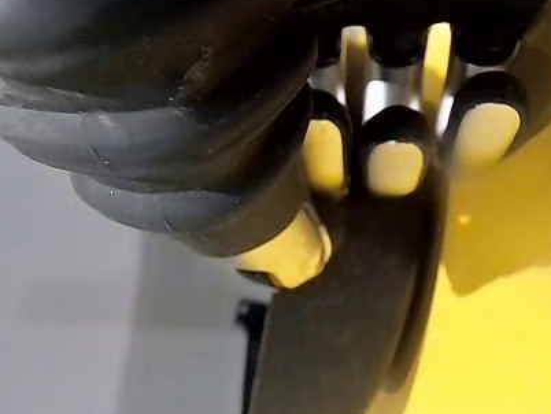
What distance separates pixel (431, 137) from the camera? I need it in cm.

roughly 9.9cm

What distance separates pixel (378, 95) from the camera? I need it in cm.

roughly 10.3cm

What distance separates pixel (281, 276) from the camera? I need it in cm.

roughly 10.3cm

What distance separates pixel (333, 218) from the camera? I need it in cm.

roughly 11.8cm

